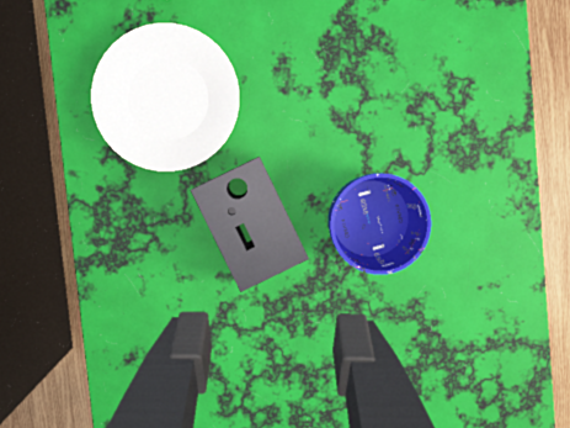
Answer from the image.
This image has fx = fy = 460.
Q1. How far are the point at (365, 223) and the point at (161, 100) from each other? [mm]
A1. 266 mm

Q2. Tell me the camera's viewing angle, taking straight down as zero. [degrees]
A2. 8°

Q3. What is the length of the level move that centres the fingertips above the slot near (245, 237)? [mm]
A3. 35 mm

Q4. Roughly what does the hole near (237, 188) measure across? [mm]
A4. 22 mm

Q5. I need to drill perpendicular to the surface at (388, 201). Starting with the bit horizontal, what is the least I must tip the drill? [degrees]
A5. 90°

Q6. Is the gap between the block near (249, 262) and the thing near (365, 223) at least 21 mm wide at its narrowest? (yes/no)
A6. Yes

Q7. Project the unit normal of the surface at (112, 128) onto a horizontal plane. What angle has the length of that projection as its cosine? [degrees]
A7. 67°

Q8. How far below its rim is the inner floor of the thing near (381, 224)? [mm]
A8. 43 mm

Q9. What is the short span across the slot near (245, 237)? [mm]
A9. 10 mm

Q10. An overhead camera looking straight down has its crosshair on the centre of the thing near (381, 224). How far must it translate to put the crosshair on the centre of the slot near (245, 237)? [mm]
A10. 142 mm

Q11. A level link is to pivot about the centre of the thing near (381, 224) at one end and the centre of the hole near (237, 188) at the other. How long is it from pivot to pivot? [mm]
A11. 154 mm

